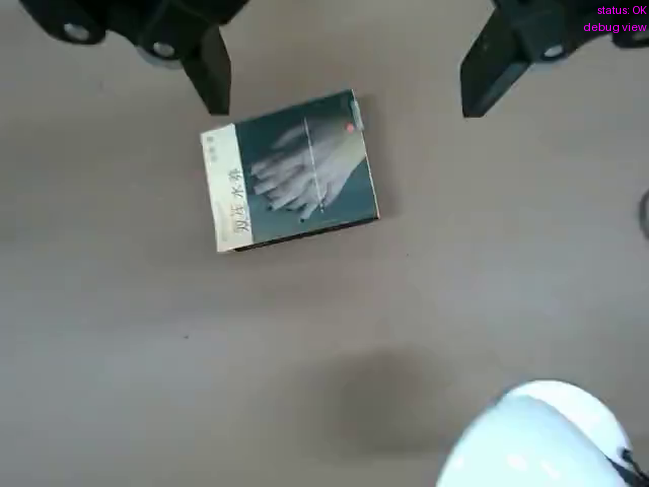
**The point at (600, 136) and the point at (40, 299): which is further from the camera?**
The point at (40, 299).

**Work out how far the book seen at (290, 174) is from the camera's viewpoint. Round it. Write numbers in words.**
Forty-nine centimetres.

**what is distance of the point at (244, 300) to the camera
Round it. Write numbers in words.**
Fifty centimetres.

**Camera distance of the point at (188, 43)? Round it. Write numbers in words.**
Nine centimetres.

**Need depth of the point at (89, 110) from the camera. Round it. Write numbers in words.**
Fifty-eight centimetres.

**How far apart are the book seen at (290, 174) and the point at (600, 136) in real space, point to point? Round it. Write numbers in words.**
Thirty-seven centimetres.

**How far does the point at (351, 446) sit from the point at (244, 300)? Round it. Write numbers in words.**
Twenty-one centimetres.

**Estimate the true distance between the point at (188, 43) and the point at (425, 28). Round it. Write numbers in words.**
Fifty centimetres.

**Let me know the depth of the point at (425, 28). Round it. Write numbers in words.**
Fifty-one centimetres.

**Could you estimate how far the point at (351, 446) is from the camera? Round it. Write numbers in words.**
Forty-five centimetres.

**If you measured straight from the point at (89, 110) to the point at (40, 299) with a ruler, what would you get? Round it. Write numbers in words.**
Twenty-eight centimetres.

